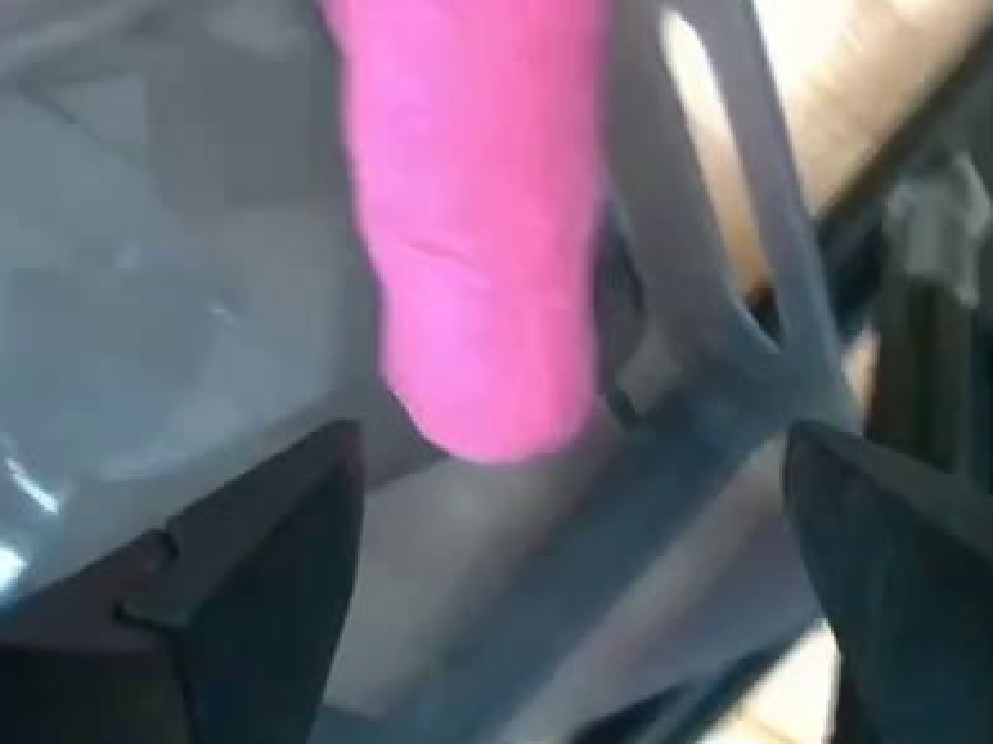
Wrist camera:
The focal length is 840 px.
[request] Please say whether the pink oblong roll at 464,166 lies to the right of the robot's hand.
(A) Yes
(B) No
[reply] (B)
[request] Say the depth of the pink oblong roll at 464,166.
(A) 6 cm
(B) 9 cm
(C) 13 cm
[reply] (C)
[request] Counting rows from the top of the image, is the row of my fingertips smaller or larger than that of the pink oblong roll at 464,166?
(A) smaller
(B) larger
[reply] (B)
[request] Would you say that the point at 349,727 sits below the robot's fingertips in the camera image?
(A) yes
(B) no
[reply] (A)
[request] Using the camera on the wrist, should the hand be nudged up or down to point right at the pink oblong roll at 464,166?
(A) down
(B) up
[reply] (B)
